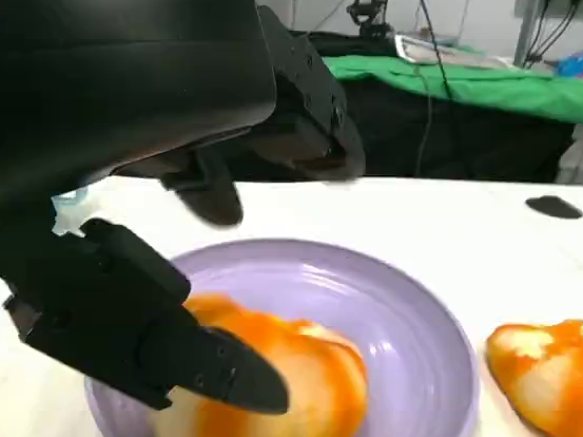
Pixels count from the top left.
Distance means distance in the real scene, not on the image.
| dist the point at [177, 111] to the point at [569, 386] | 209 mm |
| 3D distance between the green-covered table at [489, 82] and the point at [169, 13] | 796 mm |
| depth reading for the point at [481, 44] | 1914 mm |
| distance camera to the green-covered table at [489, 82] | 741 mm |
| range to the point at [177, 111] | 69 mm |
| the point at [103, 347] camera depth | 86 mm |
